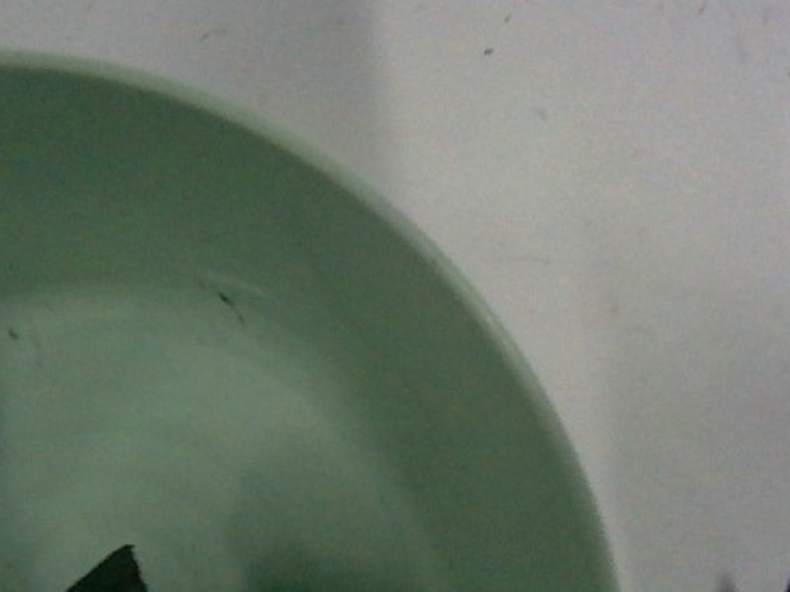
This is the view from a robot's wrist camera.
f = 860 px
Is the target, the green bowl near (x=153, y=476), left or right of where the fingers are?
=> Left
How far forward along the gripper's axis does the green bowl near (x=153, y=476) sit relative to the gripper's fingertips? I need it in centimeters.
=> ~1.9 centimeters
